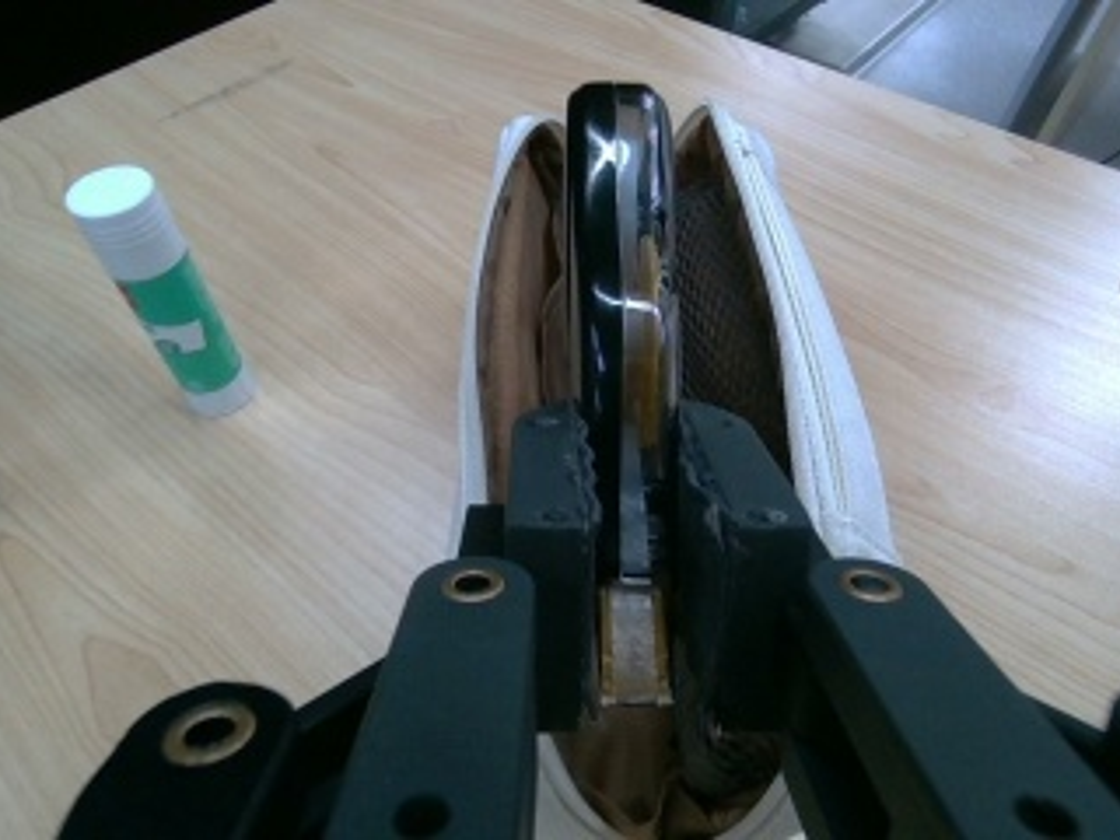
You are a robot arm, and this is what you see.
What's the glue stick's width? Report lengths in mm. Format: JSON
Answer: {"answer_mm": 23}
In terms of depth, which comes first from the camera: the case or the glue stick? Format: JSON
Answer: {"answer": "case"}
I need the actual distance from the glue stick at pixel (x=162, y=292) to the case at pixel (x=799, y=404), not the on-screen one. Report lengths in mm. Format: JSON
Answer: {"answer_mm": 203}
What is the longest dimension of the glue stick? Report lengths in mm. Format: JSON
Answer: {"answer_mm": 97}
